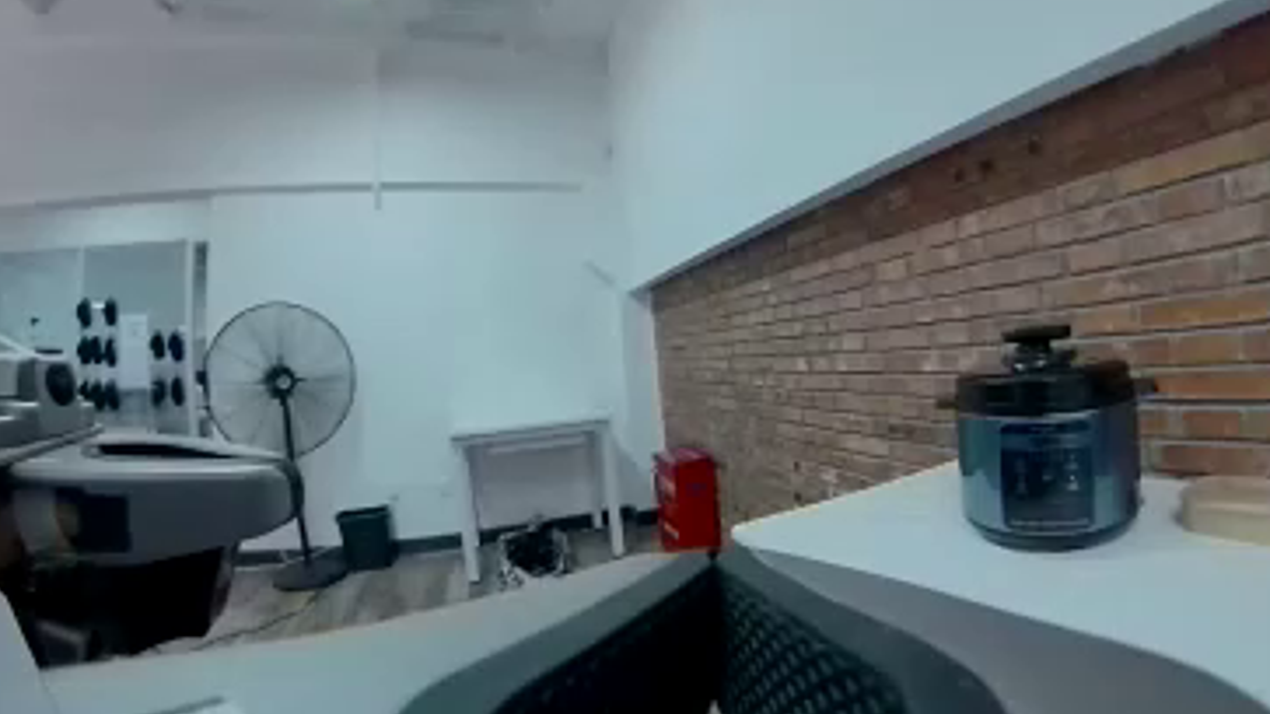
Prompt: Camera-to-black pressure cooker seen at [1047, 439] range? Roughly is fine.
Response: ~56 cm

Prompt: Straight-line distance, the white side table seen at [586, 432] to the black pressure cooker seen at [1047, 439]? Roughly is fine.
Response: ~251 cm

